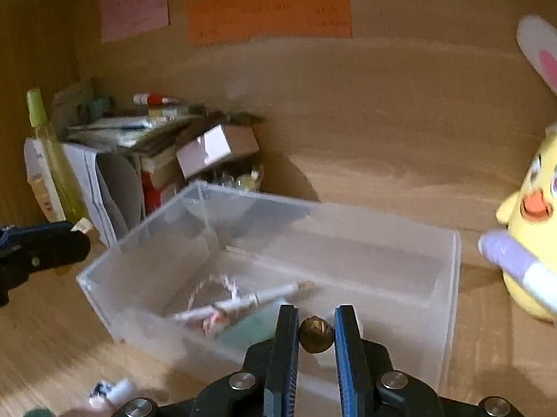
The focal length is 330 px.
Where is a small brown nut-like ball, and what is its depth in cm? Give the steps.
Pixel: (316, 334)
Edge pixels: (316, 316), (316, 354)
Size in pixels = 354 - 316 = 38 px
Real size ≈ 1.5 cm
Distance = focal length · real size / size in pixels = 330 · 1.5 / 38 = 13.0 cm
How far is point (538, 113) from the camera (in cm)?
26.9
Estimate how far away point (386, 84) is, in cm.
31.7
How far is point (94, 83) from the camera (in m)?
0.429
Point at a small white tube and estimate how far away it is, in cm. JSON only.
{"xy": [115, 392], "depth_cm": 19.2}
